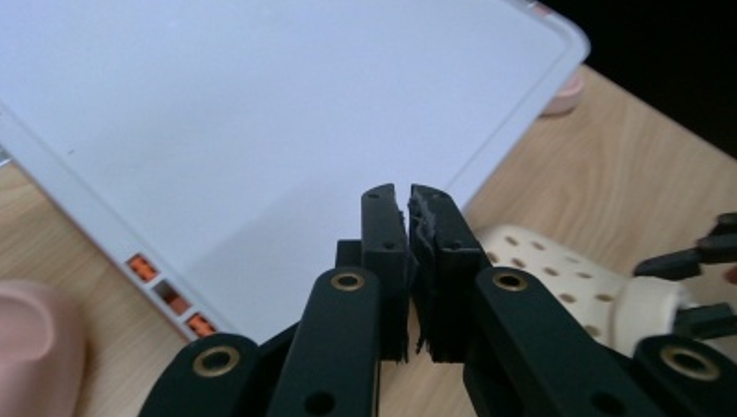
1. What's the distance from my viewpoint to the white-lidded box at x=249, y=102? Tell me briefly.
About 0.16 metres.
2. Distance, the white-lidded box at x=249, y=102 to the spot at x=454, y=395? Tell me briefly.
Around 0.24 metres, point to point.
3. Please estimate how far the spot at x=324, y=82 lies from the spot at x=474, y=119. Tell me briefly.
My estimate is 0.07 metres.
